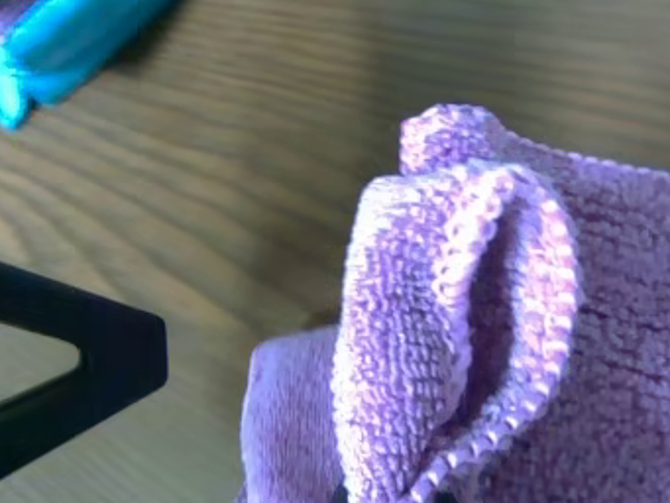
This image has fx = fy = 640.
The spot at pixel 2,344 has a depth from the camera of 28 cm.
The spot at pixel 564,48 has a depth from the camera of 20 cm.
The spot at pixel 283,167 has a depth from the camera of 24 cm.
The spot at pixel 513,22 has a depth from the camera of 21 cm.
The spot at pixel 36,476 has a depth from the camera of 24 cm.
